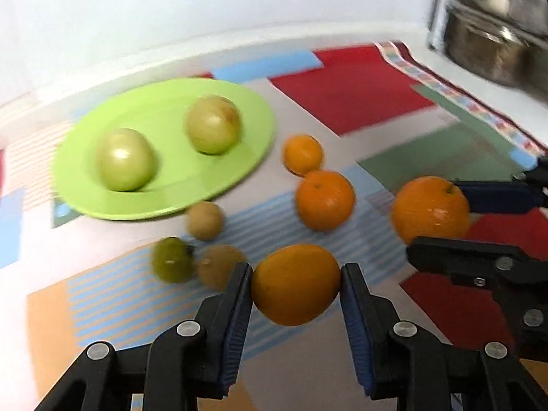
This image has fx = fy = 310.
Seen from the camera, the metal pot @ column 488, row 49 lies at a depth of 0.457 metres.
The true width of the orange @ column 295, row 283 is 0.036 metres.
